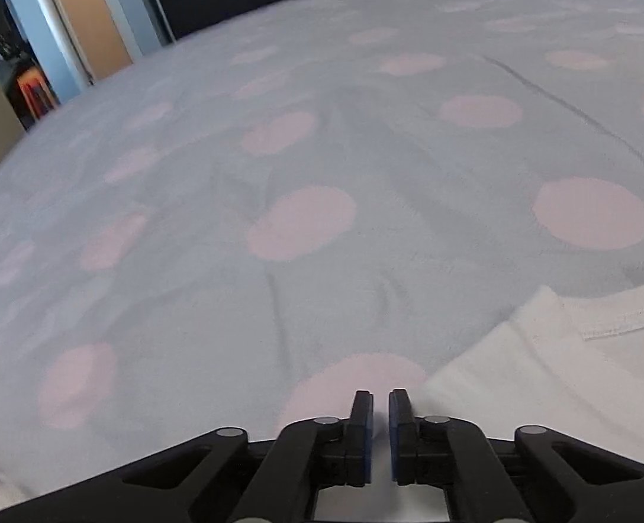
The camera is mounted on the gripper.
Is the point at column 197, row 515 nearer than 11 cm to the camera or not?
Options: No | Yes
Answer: Yes
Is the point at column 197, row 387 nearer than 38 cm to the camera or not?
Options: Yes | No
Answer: Yes
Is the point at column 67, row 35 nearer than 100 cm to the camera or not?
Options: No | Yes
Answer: No
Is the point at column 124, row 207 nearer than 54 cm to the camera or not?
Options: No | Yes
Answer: Yes
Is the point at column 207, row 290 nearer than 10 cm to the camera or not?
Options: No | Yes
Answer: No
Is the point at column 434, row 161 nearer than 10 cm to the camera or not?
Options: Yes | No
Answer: No
